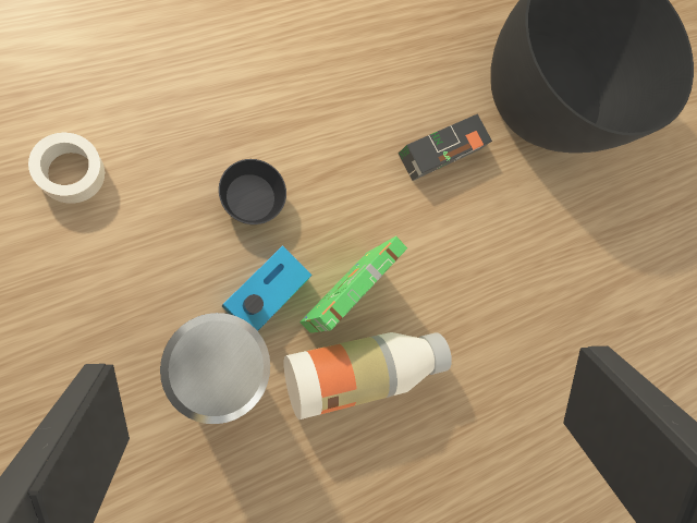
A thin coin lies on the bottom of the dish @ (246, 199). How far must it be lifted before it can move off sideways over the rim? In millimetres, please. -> 16
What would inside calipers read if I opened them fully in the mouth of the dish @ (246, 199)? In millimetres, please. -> 50
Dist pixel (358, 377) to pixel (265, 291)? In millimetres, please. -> 92
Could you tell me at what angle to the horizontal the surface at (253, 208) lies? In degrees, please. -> 0
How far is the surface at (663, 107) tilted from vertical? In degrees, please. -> 3
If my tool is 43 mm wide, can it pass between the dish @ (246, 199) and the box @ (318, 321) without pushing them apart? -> yes
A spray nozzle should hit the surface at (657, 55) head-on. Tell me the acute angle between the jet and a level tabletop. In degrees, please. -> 6
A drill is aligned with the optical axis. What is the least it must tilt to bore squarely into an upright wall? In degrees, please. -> 70
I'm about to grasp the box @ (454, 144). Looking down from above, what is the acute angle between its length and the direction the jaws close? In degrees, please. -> 25
